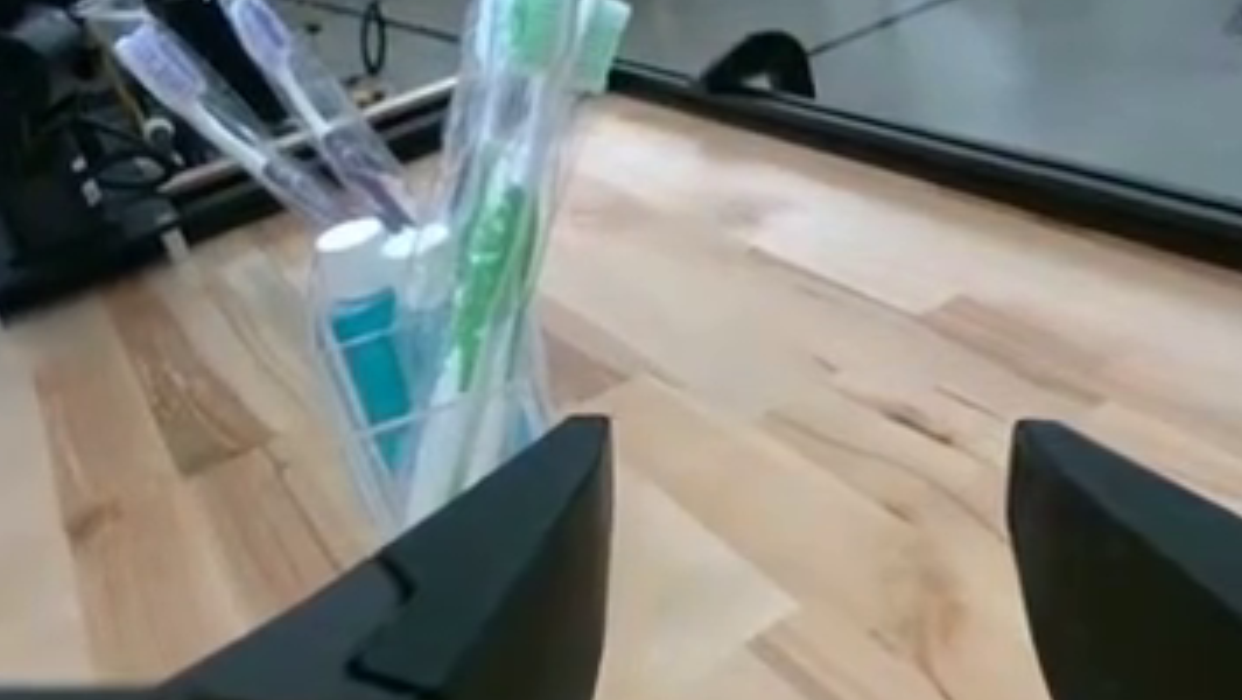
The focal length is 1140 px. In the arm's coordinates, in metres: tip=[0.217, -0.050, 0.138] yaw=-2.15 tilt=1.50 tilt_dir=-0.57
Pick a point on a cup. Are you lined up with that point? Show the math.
Cup: pixel (428, 386)
Where the gripper would land if it went straight down: below the picture
Offset right in the picture ≈ -0.114 m
Offset up in the picture ≈ 0.206 m
Picture right, in the arm's axes = (cos(yaw), sin(yaw)) = (cos(-2.15), sin(-2.15)) = (-0.547, -0.837)
Picture up, in the arm's axes = (-sin(yaw), cos(yaw)) = (0.837, -0.547)
Move = offset right × picture right + offset up × picture up = -0.114 × (-0.547, -0.837) + 0.206 × (0.837, -0.547) = (0.235, -0.017) m
Target = tip + move = (0.217, -0.050) + (0.235, -0.017) = (0.452, -0.067) m
Length of the move = √(0.235² + (-0.017)²) = 0.236 m
Lined up (within 0.02 m)? 0.236 ≥ 0.02, so no
